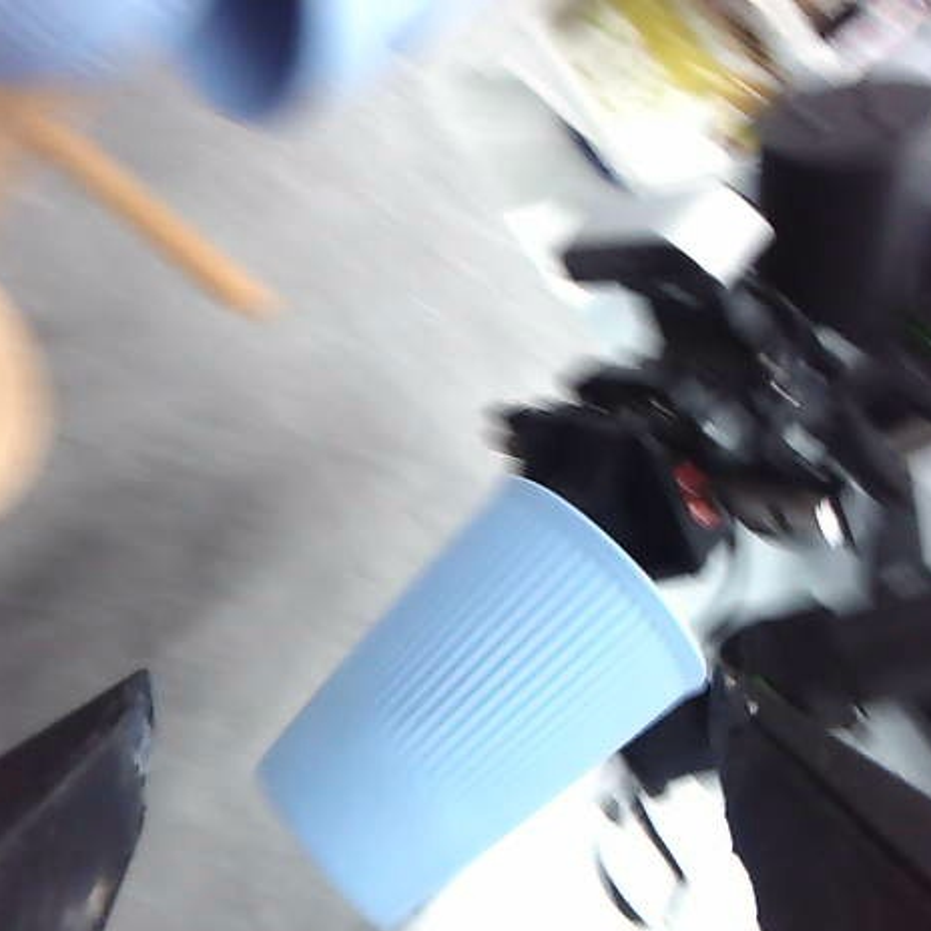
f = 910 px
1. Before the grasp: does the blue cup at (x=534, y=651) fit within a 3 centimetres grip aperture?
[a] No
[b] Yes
[a]
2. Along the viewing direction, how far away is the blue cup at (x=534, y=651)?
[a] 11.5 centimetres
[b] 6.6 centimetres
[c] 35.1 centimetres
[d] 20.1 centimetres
[d]
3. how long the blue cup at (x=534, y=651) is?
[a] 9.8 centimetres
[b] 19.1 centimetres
[a]
